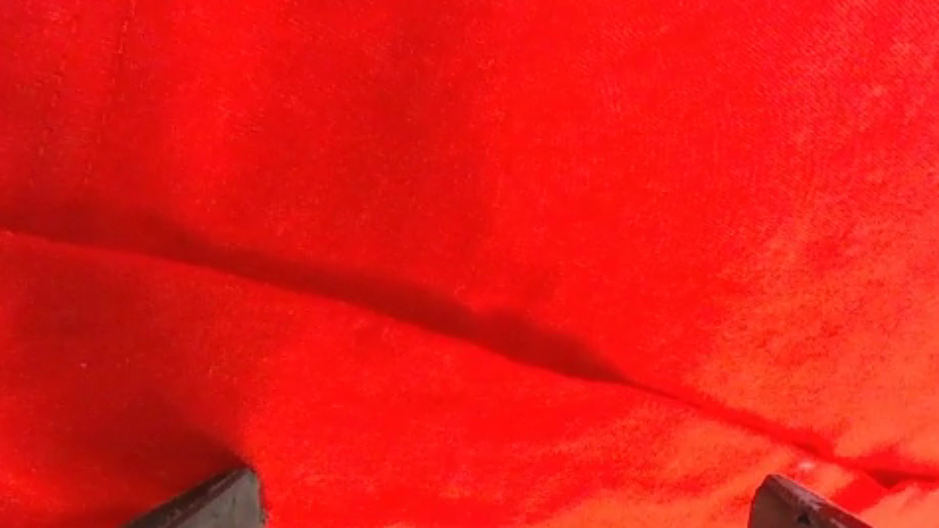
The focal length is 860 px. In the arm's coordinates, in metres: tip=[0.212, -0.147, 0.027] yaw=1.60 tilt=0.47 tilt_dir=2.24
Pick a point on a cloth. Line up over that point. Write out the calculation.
Cloth: at (590, 267)
Where the gripper would land: (472, 462)
Error right in the image ~ 0.024 m
Error up in the image ~ 0.033 m
Image right, in the arm's axes = (cos(yaw), sin(yaw)) = (cos(1.60), sin(1.60)) = (-0.029, 1.000)
Image up, in the arm's axes = (-sin(yaw), cos(yaw)) = (-1.000, -0.029)
Move = error right * image right + error up * image up = 0.024 * (-0.029, 1.000) + 0.033 * (-1.000, -0.029) = (-0.034, 0.023) m
Target = tip + move = (0.212, -0.147) + (-0.034, 0.023) = (0.178, -0.124) m
Length of the move = sqrt((-0.034)**2 + 0.023**2) = 0.041 m
Already lined up (within 0.02 m)? 0.041 >= 0.02, so no
